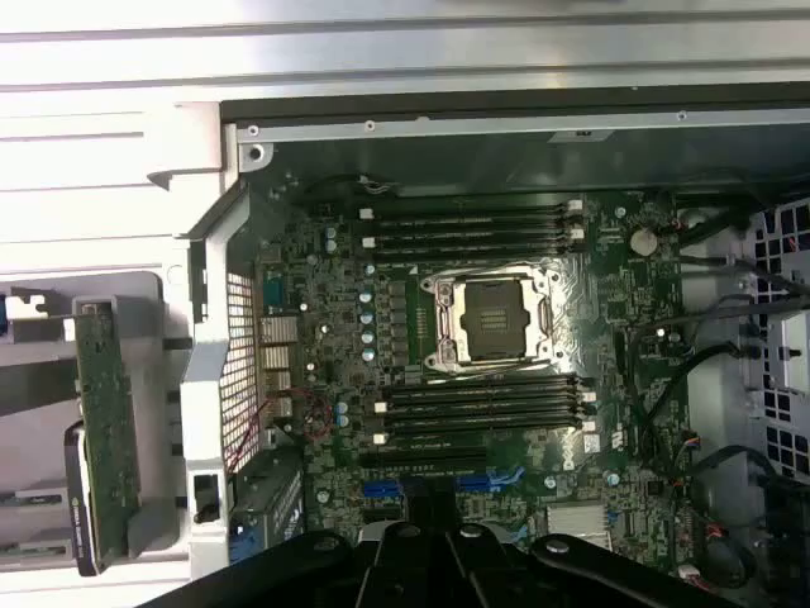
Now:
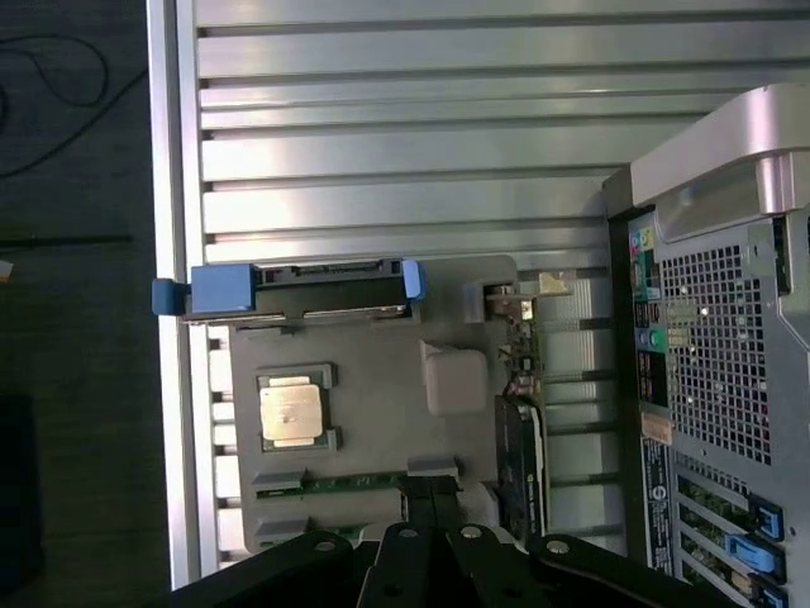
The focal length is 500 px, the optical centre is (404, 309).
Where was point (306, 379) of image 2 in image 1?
out of view
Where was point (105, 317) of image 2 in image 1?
out of view
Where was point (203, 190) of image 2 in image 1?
out of view
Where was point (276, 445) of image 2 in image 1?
out of view
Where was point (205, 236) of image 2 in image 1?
out of view
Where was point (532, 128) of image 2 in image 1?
hidden
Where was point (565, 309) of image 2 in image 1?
hidden
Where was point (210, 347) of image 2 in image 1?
out of view
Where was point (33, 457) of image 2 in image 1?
out of view
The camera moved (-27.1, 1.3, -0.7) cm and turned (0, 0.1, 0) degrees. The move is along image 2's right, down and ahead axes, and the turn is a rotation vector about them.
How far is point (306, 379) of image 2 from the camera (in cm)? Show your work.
Match in image 1: out of view, so can't triangulate
Depth: about 35.6 cm
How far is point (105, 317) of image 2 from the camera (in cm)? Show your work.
Match in image 1: out of view, so can't triangulate
Depth: about 120.7 cm
